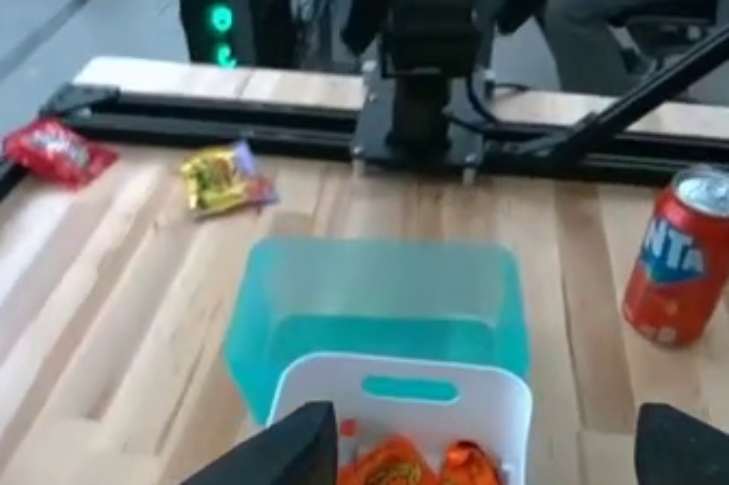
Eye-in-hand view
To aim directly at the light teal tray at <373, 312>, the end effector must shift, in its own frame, down.
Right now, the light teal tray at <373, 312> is 43.4 centimeters from the gripper tips.
